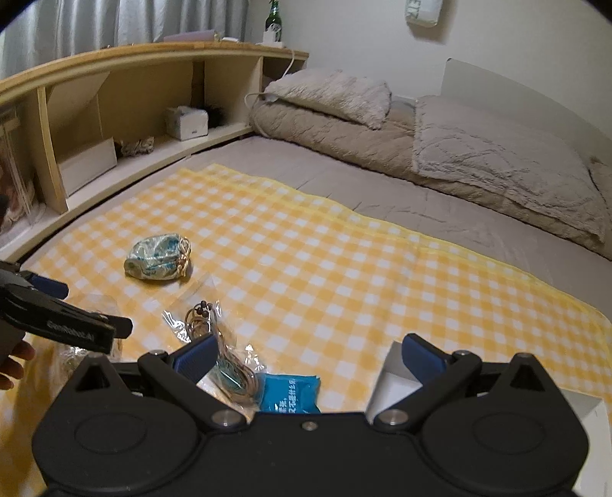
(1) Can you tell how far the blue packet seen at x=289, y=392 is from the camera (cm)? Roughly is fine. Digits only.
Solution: 24
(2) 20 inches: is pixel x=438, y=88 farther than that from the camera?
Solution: yes
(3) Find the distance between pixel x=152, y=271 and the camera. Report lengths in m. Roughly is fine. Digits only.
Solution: 0.32
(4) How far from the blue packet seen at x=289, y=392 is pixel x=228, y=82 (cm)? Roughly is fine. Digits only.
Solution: 98
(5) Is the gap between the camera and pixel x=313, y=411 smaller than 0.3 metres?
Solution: yes
